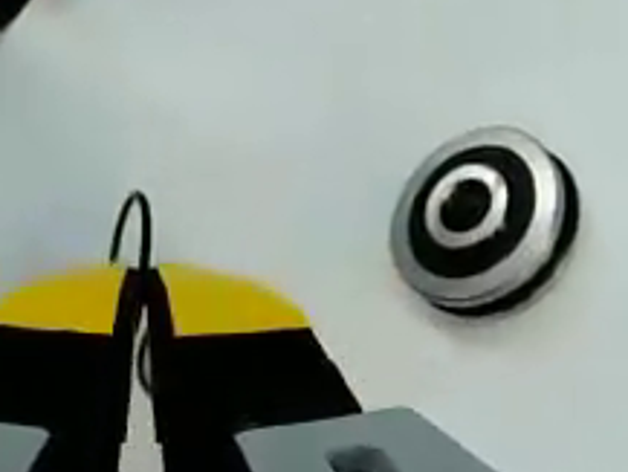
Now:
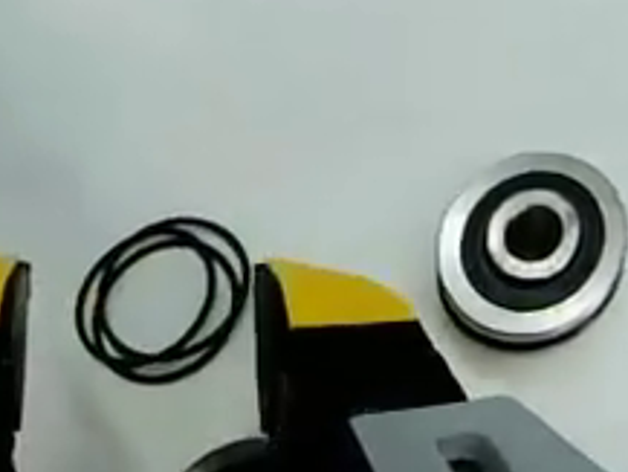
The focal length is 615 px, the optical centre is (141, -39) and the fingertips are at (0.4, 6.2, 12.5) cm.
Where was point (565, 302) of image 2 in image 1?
[505, 262]
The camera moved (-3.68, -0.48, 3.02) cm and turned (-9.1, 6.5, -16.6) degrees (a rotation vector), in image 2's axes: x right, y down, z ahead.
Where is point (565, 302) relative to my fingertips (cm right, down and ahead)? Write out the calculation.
Match in image 1: (505, 262)
Lens distortion: too large to triangulate
Estimated depth ≈ 8.3 cm
Right of the camera ≈ 8.1 cm
Down from the camera ≈ 6.5 cm
Offset = (right, down, depth) - fingertips = (8.1, 6.5, 8.3) - (0.4, 6.2, 12.5) = (7.7, 0.3, -4.2) cm
If I closed now, would that point be between the fingertips? no
